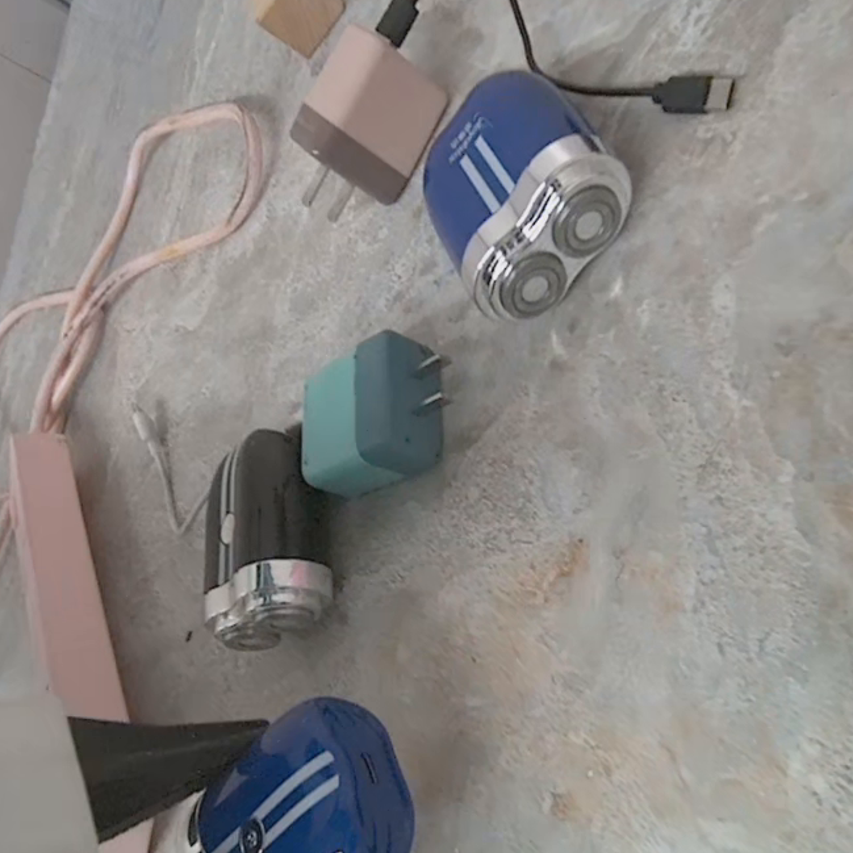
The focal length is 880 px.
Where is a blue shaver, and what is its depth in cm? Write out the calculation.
Location: (529, 183)
Edge pixels: (452, 257), (587, 122)
Size in the image = √((587 - 452)² + (257 - 122)²) = 191 px
Actual size ≈ 5.3 cm
Depth = focal length · actual size / size in the image = 880 · 5.3 / 191 = 24.4 cm
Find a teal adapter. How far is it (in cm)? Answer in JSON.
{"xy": [380, 391], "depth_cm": 29.0}
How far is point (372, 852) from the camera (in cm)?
23.0
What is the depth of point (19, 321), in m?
0.62
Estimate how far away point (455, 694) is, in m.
0.28
